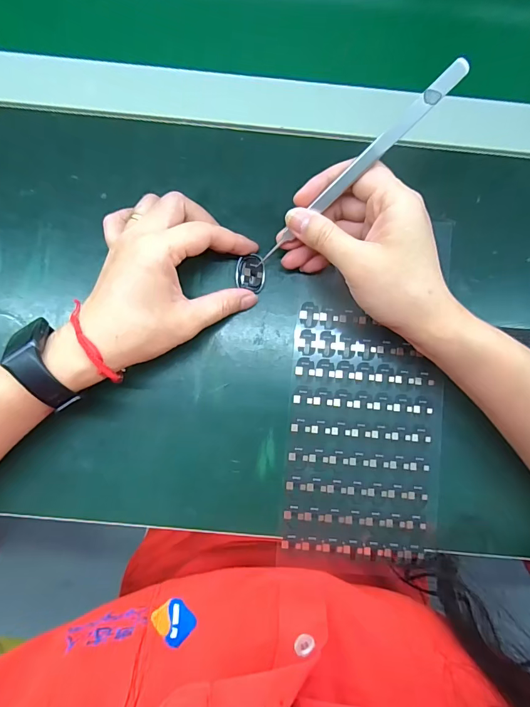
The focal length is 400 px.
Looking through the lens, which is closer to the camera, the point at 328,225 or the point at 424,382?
the point at 328,225

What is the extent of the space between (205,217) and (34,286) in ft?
0.455

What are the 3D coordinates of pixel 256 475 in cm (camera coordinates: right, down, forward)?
(-0.6, 8.8, 28.8)

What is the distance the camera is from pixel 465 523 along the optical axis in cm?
28.7

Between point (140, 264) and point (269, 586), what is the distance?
0.725 ft

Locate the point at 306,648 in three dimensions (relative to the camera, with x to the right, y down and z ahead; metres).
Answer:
(0.023, 0.162, 0.219)

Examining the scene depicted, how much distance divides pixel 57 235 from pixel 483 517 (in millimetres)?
374

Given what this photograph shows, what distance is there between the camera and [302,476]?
289mm

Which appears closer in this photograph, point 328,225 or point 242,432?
point 328,225

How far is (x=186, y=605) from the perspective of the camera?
0.240 meters

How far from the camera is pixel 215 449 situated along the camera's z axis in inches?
11.45

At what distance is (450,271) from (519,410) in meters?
0.113

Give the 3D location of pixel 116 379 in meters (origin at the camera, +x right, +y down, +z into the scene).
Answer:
(-0.097, 0.017, 0.259)

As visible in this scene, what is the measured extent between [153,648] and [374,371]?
0.711ft

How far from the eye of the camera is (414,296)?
230mm

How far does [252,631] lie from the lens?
230 millimetres

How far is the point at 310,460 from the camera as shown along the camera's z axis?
28.9 cm

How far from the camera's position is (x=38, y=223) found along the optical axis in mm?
299

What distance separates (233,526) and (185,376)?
0.373 feet

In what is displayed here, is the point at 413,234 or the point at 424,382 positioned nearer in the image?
the point at 413,234

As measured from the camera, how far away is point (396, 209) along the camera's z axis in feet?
0.753
